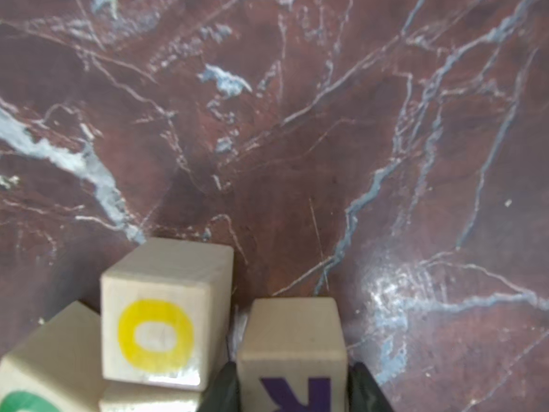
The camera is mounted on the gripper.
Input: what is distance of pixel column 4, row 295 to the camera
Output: Approx. 123 mm.
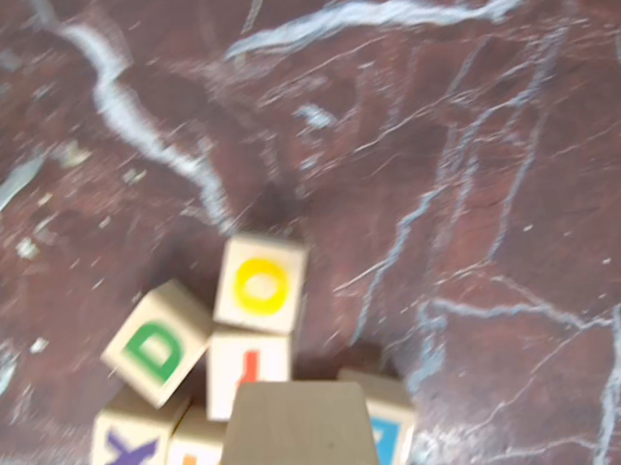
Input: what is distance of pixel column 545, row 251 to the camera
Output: Approx. 209 mm.
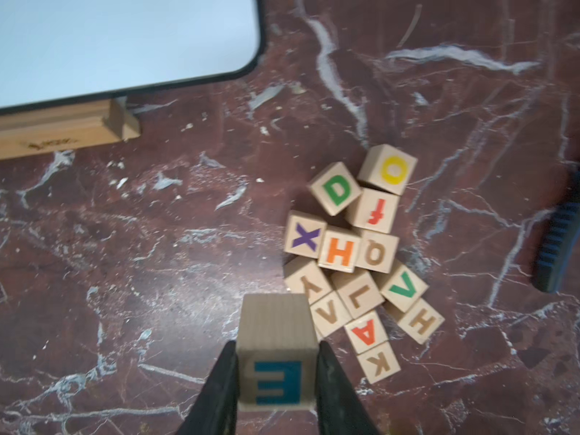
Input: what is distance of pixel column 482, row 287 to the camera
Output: Approx. 251 mm.
